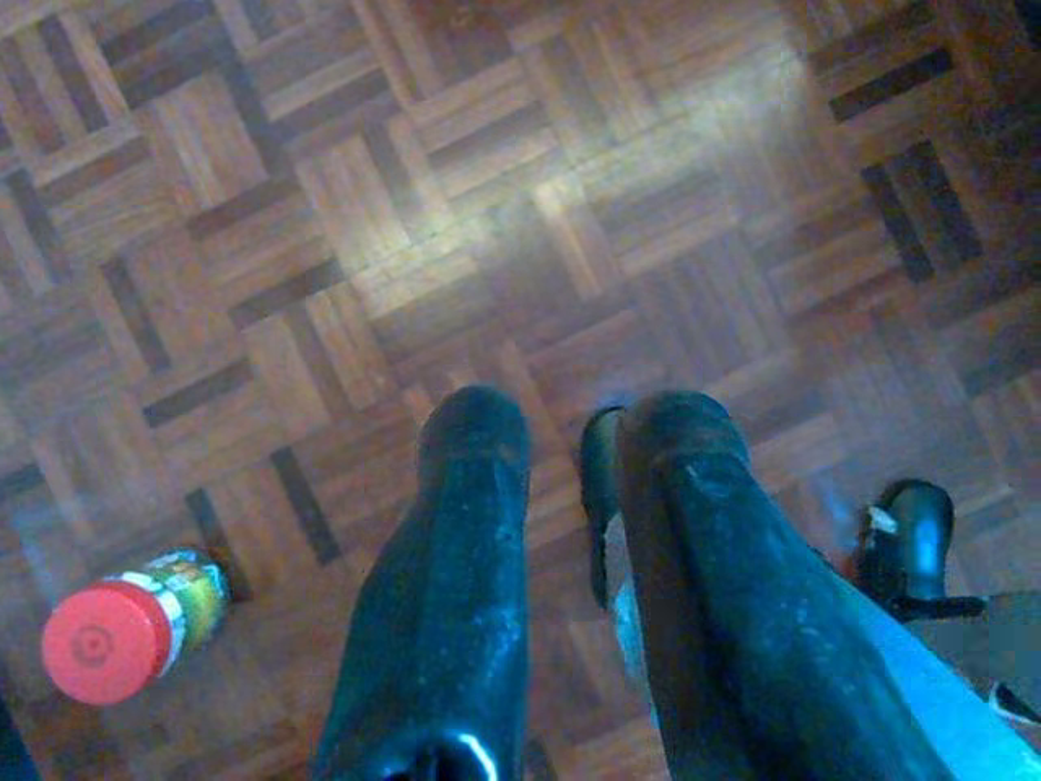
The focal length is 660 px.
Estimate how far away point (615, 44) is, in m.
0.66
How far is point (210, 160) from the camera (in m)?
0.68
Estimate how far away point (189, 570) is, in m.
0.64
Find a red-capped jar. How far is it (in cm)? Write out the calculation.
Position in the image: (130, 625)
Endpoints: (113, 575), (163, 675)
Size in pixels = √((163 - 113)² + (675 - 575)²) = 112 px
Physical size ≈ 9.8 cm
Distance from the camera = focal length · physical size / size in pixels = 660 · 9.8 / 112 = 57.8 cm
